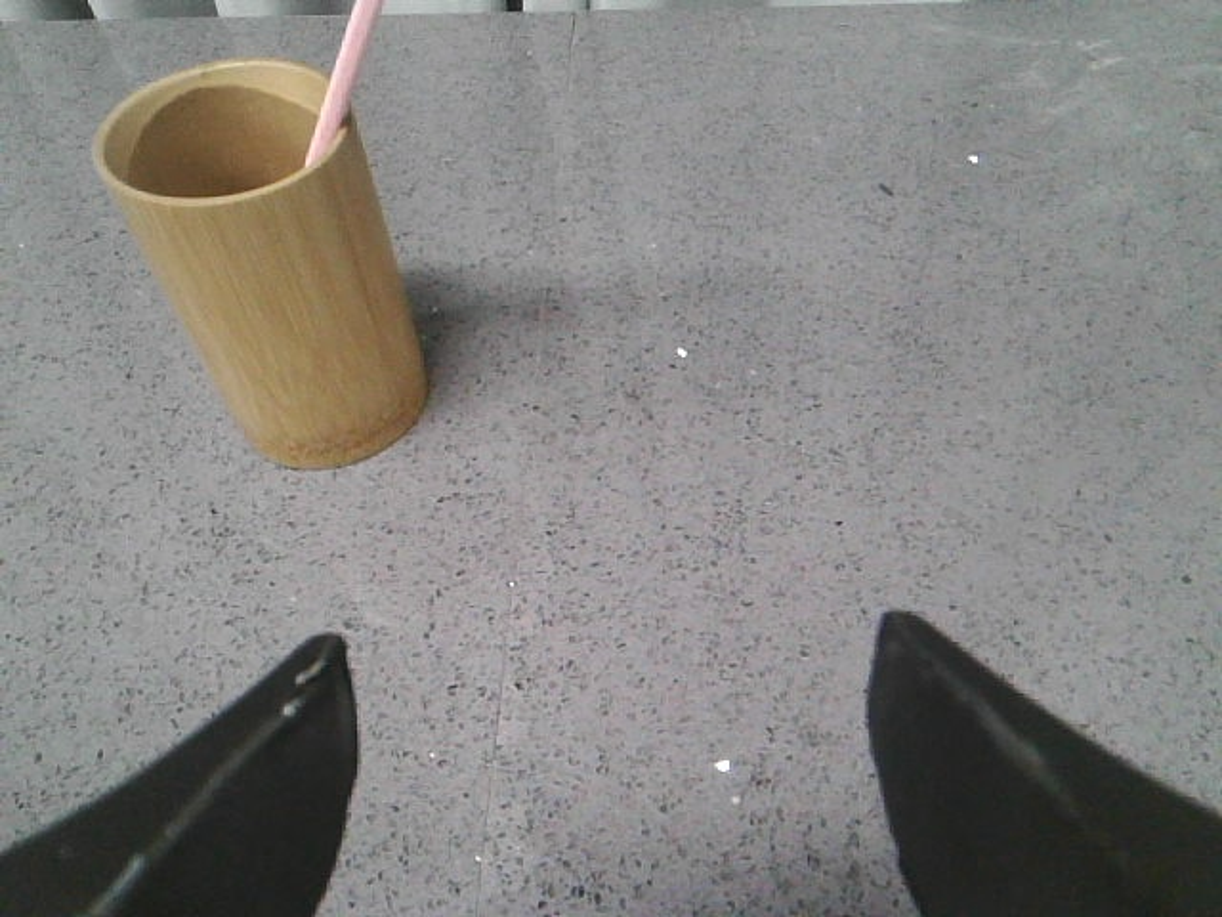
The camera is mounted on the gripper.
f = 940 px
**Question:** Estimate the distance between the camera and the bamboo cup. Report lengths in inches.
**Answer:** About 11.5 in from the camera.

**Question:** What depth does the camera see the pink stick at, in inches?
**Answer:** The pink stick sits about 10.9 in away.

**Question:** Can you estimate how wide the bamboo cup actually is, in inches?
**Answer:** 2.9 in, roughly.

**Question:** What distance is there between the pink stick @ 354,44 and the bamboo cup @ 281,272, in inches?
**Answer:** It's about 2.8 in.

